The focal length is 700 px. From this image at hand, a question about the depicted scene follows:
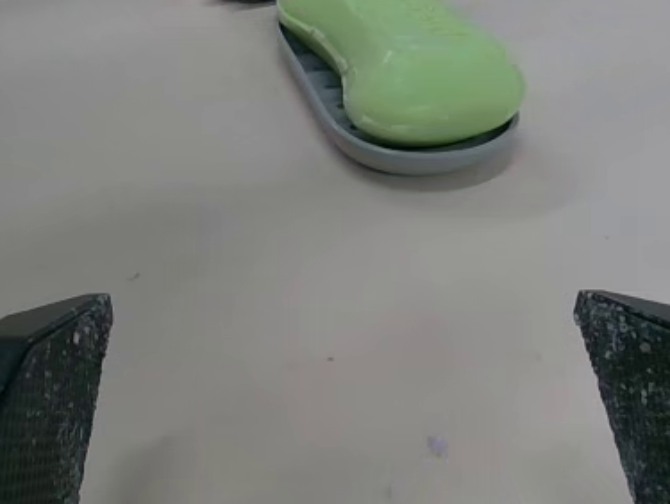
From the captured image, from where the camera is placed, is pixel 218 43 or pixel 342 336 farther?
pixel 218 43

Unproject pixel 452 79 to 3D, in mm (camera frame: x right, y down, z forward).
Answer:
(30, -44, 181)

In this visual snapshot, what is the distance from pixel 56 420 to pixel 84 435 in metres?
0.012

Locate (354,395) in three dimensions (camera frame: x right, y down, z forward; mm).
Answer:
(4, 27, 132)

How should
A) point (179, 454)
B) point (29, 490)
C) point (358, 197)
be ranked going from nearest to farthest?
point (29, 490), point (179, 454), point (358, 197)

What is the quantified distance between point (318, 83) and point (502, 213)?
0.068 meters

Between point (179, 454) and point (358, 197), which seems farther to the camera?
point (358, 197)

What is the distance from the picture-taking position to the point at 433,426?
12.8 cm

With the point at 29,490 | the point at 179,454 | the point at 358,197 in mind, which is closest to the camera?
the point at 29,490

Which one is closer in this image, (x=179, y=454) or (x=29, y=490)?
(x=29, y=490)

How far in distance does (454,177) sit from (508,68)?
0.032m

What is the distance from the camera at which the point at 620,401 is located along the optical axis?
0.096m

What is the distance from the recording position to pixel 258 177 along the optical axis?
0.184 m

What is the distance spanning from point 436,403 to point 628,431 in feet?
0.142

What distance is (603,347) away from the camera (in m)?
0.101

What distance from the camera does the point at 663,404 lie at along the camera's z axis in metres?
0.085

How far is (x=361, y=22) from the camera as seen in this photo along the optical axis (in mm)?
197

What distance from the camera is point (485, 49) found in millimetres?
190

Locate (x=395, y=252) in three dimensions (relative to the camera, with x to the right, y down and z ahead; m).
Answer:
(0.014, 0.000, 0.166)

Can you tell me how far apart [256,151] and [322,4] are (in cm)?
5.2

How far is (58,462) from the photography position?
7.8cm

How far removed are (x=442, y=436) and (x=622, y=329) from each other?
0.143ft

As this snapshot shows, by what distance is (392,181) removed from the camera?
18.7cm
